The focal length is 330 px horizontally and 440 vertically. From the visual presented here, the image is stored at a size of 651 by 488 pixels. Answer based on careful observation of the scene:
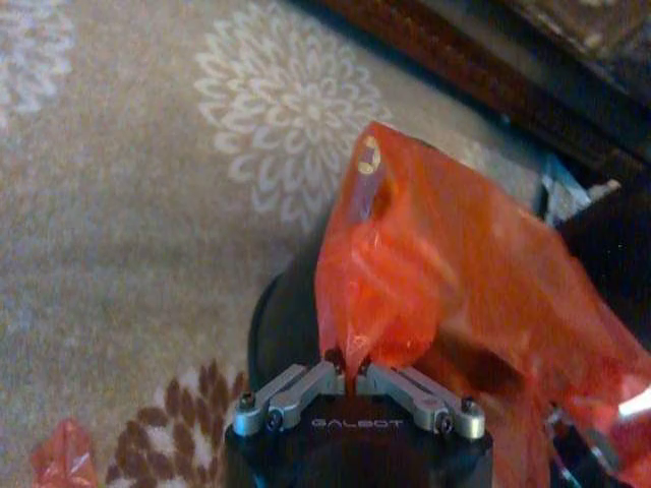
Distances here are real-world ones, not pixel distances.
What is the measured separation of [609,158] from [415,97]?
70.3cm

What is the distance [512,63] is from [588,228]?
1.253 ft

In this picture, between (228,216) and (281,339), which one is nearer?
(281,339)

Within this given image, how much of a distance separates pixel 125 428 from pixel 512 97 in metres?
0.978

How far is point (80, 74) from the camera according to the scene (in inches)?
18.36

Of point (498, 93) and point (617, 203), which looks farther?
point (498, 93)

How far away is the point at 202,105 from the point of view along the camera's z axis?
543mm

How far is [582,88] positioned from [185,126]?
983 mm

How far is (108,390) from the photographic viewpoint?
1.196 feet

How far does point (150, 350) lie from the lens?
0.396 metres

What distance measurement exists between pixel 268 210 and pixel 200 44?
0.263m

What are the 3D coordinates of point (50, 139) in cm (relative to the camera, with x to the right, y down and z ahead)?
(-35.8, -10.5, 42.1)

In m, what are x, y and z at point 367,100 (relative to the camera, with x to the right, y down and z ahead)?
(0.086, -0.254, 0.755)

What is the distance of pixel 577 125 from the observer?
3.140 feet

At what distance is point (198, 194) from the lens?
49.0 cm

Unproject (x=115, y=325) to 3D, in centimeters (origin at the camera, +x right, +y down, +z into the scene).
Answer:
(-25.3, 6.9, 38.8)

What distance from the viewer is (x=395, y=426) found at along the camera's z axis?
0.124 metres

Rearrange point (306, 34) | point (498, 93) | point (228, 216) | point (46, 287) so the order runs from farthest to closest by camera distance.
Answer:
1. point (498, 93)
2. point (306, 34)
3. point (228, 216)
4. point (46, 287)

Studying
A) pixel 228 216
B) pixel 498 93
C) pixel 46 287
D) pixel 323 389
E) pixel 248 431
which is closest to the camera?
pixel 248 431

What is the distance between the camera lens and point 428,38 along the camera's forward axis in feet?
2.431

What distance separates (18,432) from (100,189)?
8.67 inches

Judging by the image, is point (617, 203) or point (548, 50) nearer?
point (617, 203)

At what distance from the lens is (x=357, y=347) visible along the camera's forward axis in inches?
6.66
